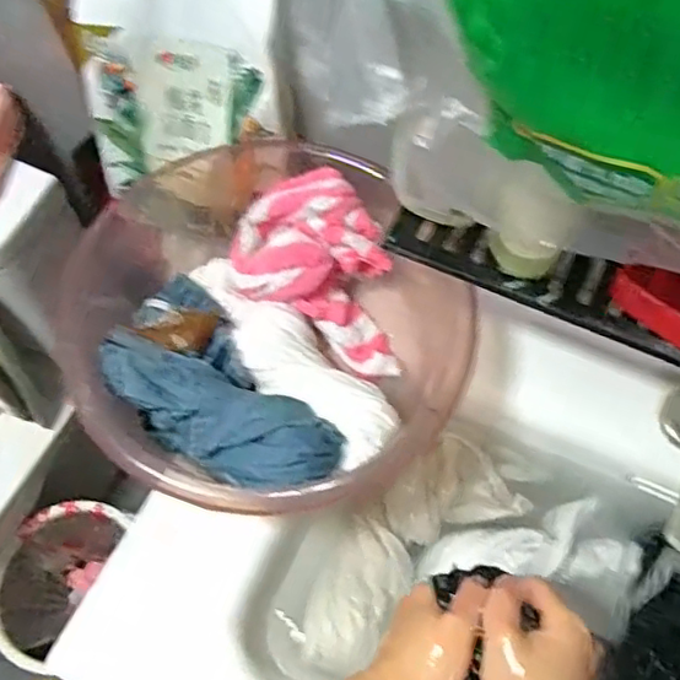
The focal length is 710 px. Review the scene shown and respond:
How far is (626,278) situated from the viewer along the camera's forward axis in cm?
53.5

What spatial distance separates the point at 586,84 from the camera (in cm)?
29.6

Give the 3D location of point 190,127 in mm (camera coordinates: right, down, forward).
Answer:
(-138, -197, 656)

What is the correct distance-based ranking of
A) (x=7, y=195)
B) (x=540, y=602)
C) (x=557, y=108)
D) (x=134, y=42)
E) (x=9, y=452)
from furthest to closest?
(x=9, y=452), (x=7, y=195), (x=134, y=42), (x=540, y=602), (x=557, y=108)

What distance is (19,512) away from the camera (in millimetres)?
1138

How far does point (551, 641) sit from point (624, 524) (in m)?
0.28

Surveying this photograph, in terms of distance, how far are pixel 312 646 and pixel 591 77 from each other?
0.52 m

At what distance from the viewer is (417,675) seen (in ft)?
1.42

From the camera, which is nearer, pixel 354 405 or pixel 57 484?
pixel 354 405

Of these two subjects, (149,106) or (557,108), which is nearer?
(557,108)

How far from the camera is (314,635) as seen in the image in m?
0.63

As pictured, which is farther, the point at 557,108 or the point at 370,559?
the point at 370,559

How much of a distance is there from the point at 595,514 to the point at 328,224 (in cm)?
37.4

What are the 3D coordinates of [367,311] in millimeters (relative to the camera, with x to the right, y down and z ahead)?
(27, -28, 694)

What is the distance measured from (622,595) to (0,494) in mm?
866

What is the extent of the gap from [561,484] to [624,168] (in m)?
0.44

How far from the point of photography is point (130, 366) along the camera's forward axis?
1.932 feet

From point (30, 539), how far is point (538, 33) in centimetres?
113.0

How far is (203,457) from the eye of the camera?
0.59 meters

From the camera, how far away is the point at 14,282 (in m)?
0.91

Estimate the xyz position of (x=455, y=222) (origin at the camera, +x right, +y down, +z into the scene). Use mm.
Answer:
(96, -97, 588)

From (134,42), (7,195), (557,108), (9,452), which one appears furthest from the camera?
(9,452)

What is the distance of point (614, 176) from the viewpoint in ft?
1.06
